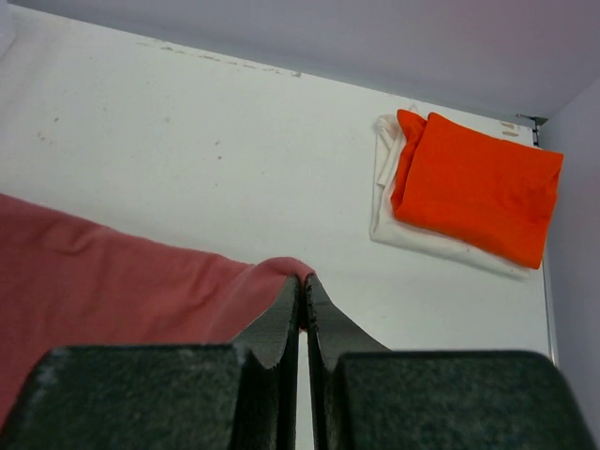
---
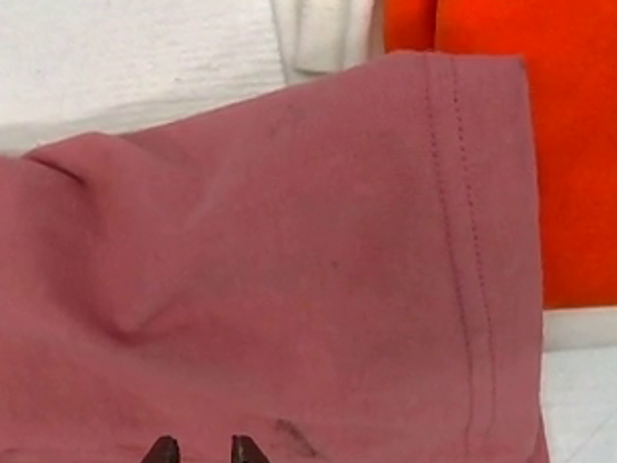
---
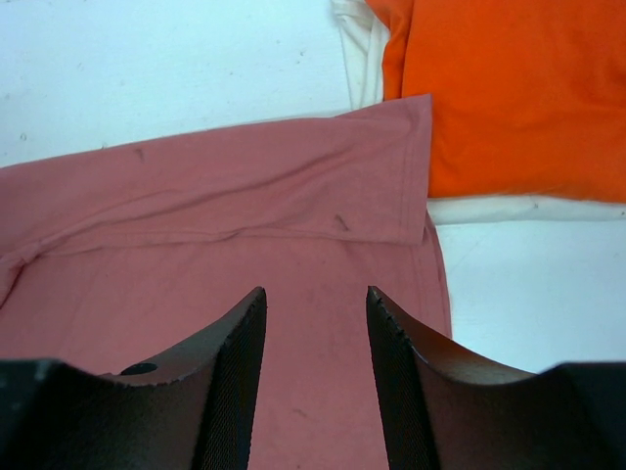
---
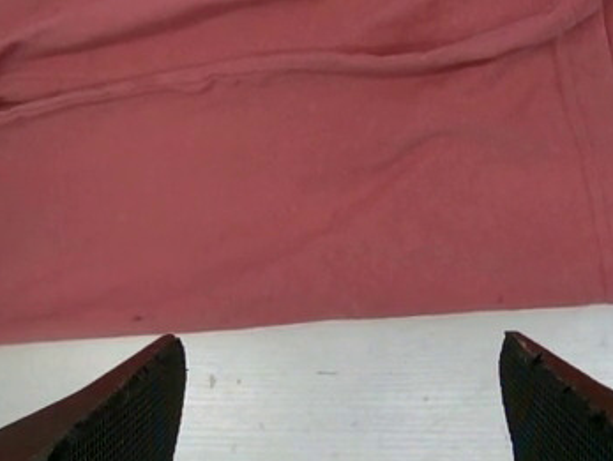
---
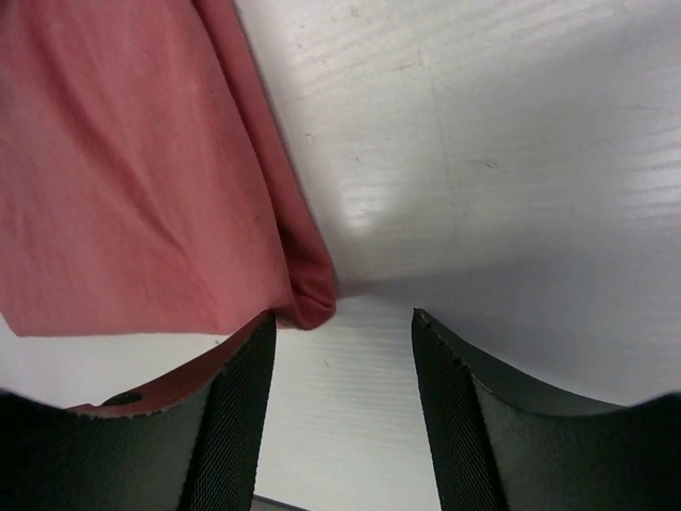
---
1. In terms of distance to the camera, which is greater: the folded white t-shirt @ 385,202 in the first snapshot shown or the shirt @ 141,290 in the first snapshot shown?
folded white t-shirt
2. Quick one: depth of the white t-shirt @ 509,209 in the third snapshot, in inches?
12.9
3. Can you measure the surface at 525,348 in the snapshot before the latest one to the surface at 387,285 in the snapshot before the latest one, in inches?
8.6
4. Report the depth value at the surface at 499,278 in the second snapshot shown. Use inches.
7.8
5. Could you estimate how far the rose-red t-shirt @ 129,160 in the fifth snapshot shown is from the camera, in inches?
6.4
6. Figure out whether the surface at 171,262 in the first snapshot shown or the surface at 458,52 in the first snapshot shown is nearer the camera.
surface at 171,262 in the first snapshot shown
